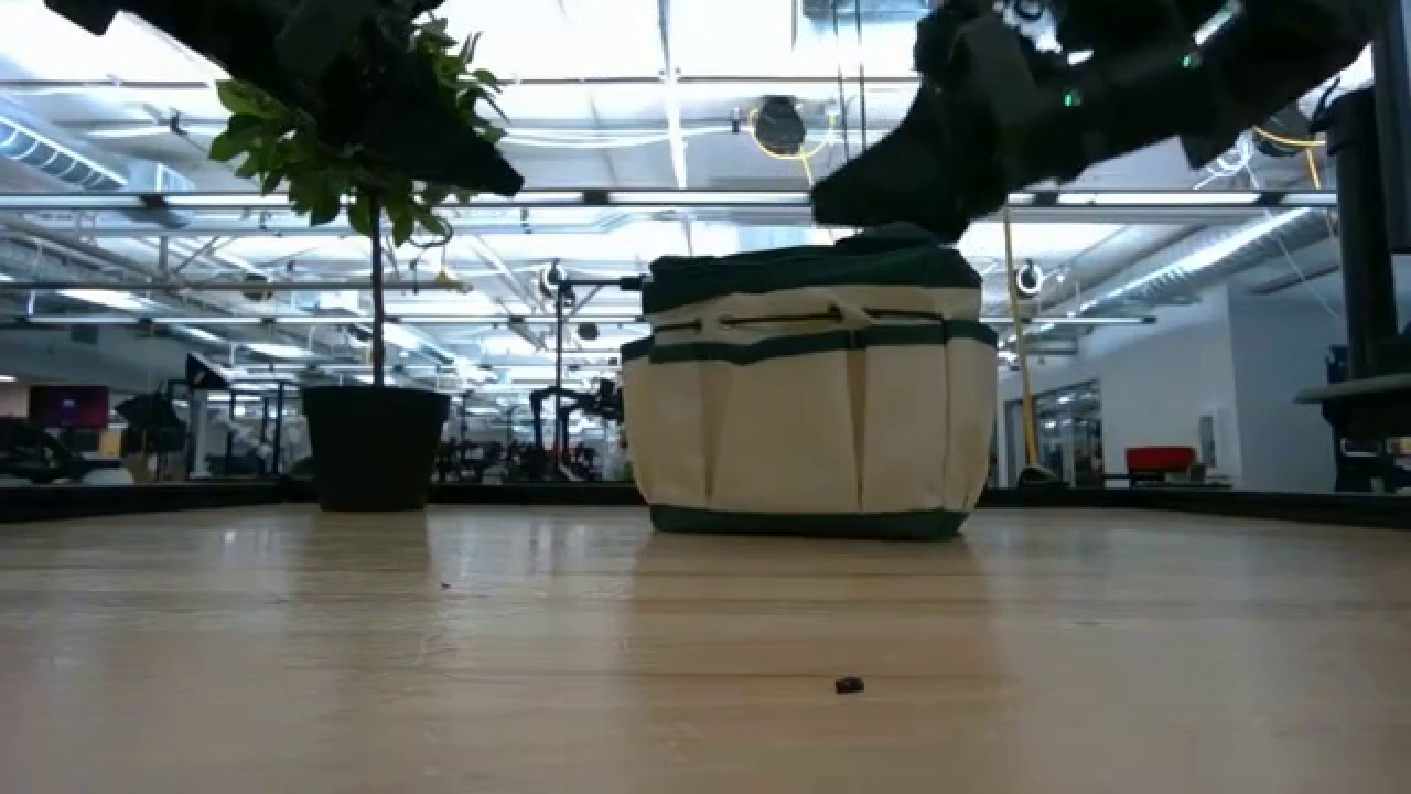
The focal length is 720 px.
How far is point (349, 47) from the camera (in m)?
0.303
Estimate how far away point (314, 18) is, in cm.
27.6
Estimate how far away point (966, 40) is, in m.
0.313
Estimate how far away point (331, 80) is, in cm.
31.9
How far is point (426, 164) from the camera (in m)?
0.358
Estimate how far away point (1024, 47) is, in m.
0.309
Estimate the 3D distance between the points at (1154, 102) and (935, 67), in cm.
12.1
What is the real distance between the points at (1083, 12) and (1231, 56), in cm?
8.0
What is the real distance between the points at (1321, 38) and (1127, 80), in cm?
8.8
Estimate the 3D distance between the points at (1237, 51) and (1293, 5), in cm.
2.8
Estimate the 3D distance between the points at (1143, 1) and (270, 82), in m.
0.441
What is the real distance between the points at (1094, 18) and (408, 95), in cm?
36.3
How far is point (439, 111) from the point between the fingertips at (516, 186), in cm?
5.1
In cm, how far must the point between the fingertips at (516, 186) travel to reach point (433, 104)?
5.5
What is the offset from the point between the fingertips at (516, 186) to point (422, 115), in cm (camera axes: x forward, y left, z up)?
-2.9, 4.0, 2.7
